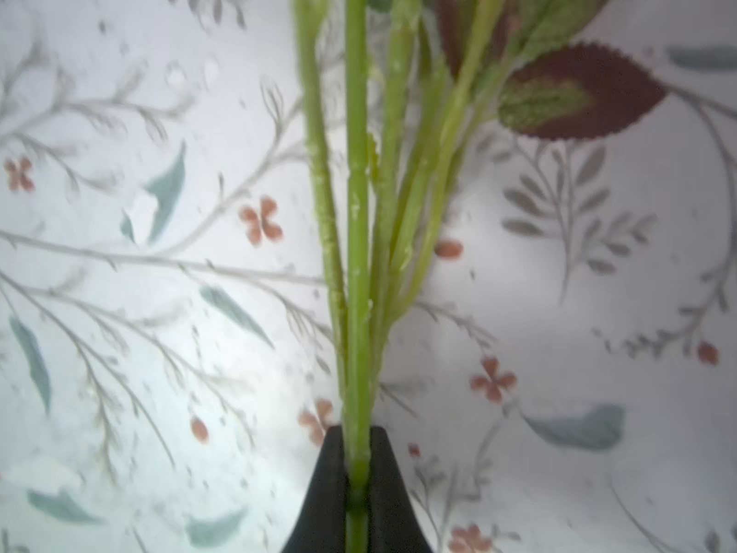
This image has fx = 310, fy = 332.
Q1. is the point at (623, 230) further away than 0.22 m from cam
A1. no

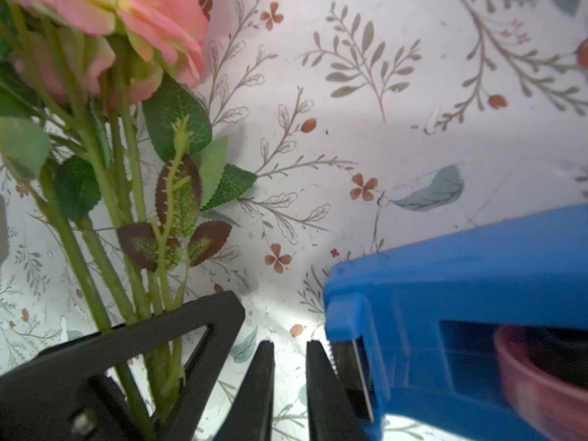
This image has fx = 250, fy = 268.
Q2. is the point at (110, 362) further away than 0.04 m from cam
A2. yes

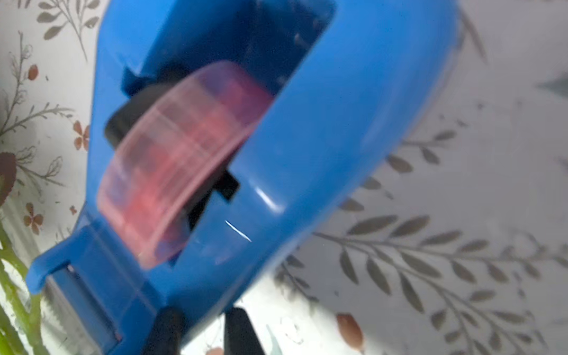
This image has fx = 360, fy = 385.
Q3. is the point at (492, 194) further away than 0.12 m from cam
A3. no

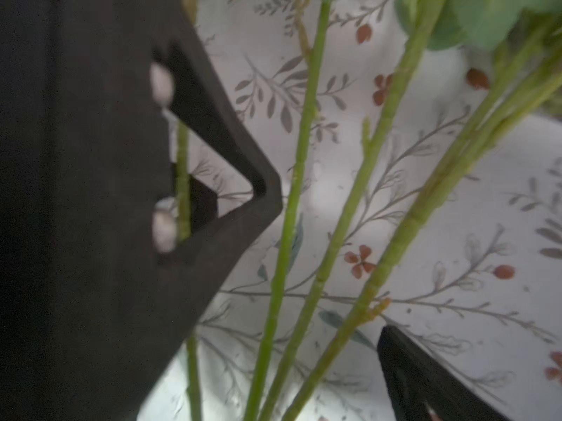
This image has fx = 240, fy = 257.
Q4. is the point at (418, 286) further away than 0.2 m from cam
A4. no

